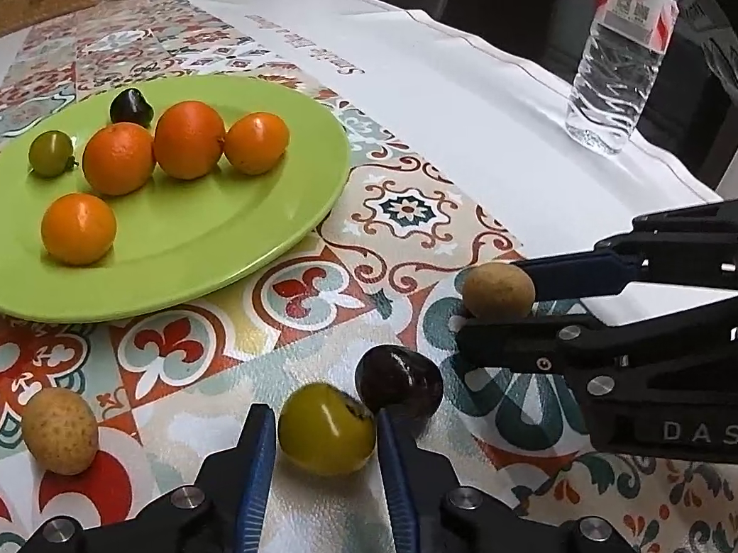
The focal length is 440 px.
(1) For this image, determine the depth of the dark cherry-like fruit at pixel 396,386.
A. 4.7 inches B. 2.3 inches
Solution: A
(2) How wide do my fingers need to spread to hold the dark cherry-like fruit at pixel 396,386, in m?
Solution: 0.019 metres
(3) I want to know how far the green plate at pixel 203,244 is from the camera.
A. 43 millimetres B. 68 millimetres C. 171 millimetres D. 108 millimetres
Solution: C
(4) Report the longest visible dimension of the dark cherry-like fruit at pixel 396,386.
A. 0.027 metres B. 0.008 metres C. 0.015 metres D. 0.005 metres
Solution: A
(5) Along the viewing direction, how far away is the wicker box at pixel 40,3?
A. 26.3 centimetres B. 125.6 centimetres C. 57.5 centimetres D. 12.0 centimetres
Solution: C
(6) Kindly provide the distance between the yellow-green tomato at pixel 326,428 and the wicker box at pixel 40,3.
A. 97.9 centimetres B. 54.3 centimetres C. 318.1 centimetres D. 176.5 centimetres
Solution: A
